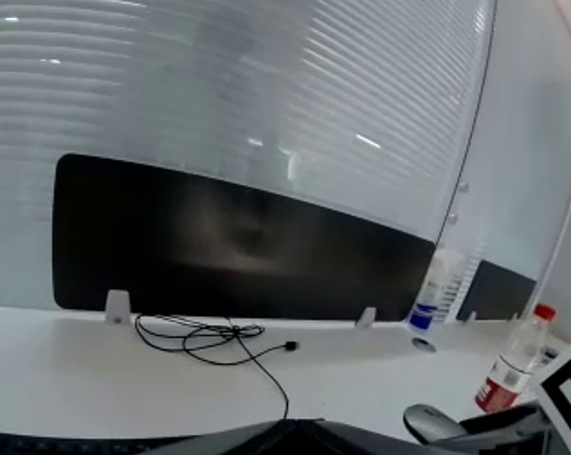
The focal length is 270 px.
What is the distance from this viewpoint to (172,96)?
0.41 m

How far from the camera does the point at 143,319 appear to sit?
1.369 feet

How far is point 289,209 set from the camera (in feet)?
1.55

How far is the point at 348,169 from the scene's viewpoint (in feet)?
1.86

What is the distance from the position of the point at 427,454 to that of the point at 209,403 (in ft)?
0.96

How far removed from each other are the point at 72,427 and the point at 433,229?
84.4 cm

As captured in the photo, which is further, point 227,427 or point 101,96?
point 101,96

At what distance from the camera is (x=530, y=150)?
0.84 metres

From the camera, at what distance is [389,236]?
0.59 meters

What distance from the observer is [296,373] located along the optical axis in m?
0.38

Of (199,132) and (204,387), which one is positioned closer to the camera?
(204,387)

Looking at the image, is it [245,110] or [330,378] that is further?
[245,110]

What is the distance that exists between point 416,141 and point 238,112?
1.393 feet

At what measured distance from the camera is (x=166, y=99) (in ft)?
1.35

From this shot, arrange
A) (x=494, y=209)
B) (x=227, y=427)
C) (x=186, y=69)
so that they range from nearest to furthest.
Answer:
1. (x=227, y=427)
2. (x=186, y=69)
3. (x=494, y=209)

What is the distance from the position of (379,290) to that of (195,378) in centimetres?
46.1

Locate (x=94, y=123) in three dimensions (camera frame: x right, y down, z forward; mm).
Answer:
(-287, -171, 372)

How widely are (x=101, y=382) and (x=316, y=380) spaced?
0.990 ft

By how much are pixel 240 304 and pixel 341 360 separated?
0.699 ft

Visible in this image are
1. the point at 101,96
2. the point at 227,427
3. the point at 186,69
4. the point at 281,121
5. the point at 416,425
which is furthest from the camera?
the point at 281,121

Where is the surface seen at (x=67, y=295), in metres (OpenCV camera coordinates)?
(-0.340, 0.089, 0.350)

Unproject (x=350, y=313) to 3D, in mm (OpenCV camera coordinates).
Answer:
(151, 197, 594)

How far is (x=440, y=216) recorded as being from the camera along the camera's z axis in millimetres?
712
